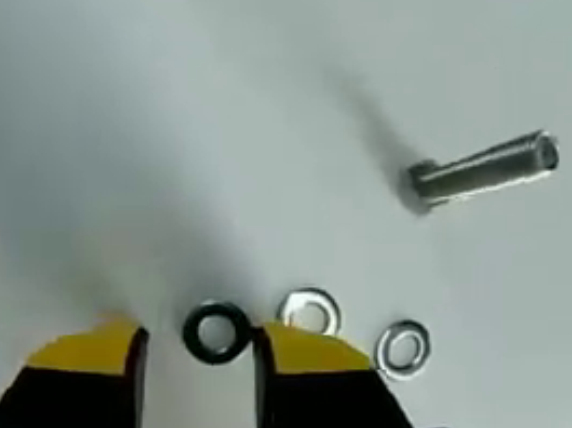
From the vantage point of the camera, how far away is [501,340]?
150 millimetres

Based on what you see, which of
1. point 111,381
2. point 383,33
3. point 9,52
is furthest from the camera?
point 383,33

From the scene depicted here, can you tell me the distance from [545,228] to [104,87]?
0.165m

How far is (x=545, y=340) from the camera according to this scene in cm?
15.4

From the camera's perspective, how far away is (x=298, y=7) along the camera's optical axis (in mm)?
142

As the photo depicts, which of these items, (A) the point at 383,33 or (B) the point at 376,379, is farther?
(A) the point at 383,33

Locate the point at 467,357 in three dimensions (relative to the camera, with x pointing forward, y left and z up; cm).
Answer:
(14.7, -6.5, -5.1)

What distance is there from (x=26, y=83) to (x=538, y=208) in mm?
186

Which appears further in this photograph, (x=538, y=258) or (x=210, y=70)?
(x=538, y=258)

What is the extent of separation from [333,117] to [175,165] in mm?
51

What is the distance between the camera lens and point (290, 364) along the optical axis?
0.314 feet

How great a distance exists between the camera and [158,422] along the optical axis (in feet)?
0.413

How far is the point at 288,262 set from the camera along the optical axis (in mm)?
136

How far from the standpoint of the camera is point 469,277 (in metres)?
0.148

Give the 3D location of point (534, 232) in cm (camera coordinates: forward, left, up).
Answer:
(15.5, -9.4, -1.1)

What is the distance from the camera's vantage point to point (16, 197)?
0.121m

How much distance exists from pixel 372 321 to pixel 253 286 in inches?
1.55

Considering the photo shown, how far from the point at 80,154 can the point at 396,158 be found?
9.8cm

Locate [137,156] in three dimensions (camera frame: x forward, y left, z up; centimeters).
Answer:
(12.9, 4.4, 1.6)

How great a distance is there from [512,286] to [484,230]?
0.025 meters

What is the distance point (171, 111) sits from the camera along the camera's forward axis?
0.432 ft

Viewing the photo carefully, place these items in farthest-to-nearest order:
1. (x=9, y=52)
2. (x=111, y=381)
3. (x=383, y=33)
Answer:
(x=383, y=33) → (x=9, y=52) → (x=111, y=381)
